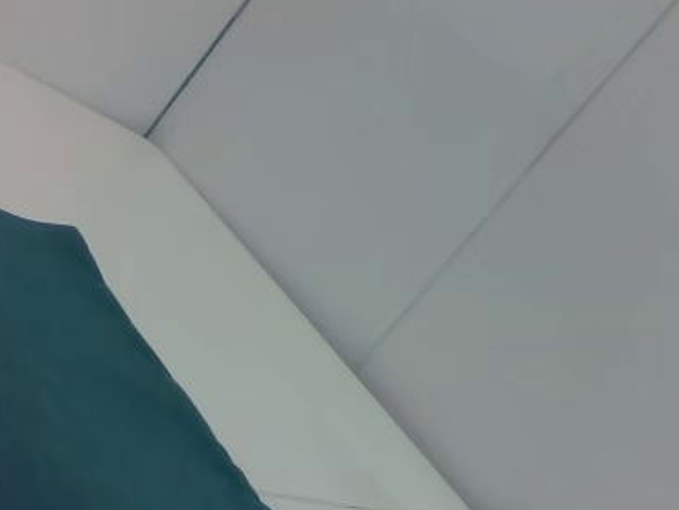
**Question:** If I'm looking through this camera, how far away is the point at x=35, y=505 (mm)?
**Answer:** 482

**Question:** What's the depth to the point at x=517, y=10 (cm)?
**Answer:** 106.0

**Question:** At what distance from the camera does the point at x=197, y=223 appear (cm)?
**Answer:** 109.6

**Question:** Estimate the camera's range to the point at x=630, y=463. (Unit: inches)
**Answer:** 35.6

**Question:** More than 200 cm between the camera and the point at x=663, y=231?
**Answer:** no

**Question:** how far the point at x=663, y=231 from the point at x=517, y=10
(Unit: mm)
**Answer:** 259

